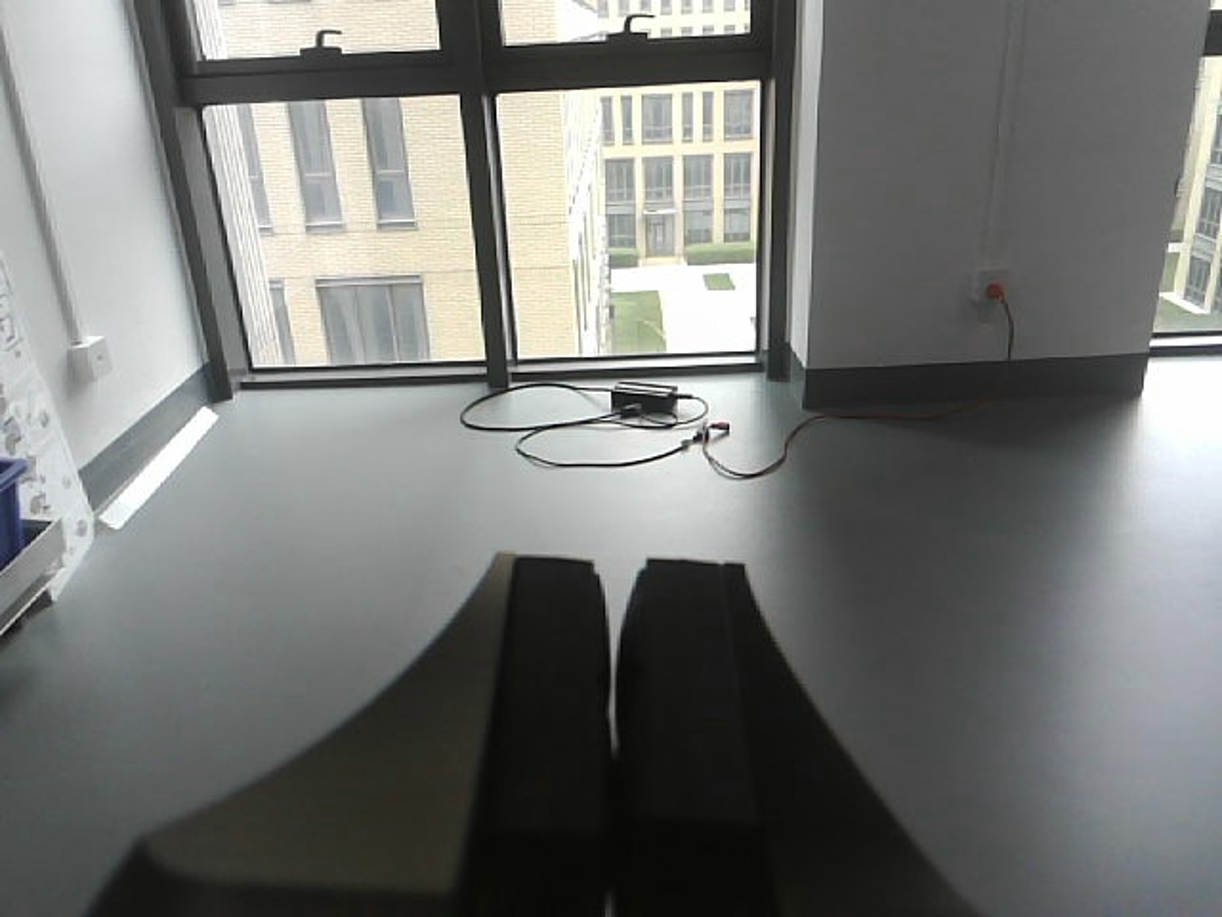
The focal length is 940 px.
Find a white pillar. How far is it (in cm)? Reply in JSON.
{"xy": [917, 172], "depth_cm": 236.3}
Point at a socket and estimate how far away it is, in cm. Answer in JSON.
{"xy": [991, 287], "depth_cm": 247.0}
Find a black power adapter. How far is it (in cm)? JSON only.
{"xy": [644, 400], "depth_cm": 265.5}
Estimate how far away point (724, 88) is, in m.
2.679
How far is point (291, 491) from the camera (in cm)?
226.2
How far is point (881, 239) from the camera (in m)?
2.432
